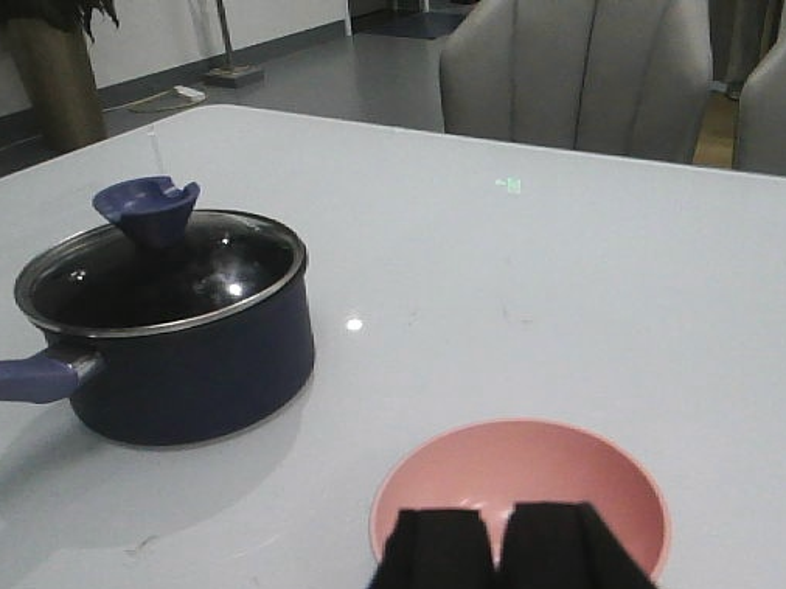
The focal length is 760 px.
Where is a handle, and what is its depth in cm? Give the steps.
Pixel: (45, 376)
Edge pixels: (37, 353), (49, 401)
Size in pixels = √((49 − 37)² + (401 − 353)²) = 49 px
Actual size ≈ 2.8 cm
Distance = focal length × actual size ÷ size in pixels = 760 × 2.8 ÷ 49 = 43.4 cm
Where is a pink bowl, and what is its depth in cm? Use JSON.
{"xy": [485, 467], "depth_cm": 40.4}
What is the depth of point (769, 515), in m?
0.423
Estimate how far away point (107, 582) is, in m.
0.393
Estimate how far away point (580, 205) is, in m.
0.794
